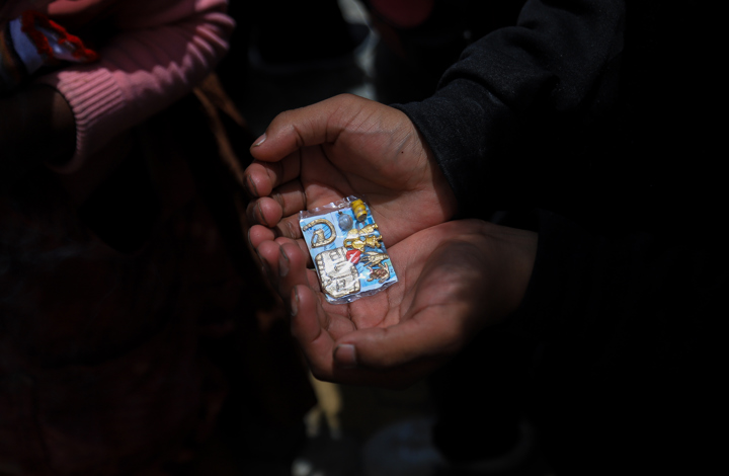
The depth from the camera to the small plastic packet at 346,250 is 29.8 cm.
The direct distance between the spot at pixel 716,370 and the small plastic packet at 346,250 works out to 16.3 cm.
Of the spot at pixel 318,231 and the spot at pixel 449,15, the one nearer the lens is the spot at pixel 318,231.
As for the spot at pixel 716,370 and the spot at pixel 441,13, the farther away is the spot at pixel 441,13.
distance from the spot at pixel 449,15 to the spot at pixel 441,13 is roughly 0.8 cm
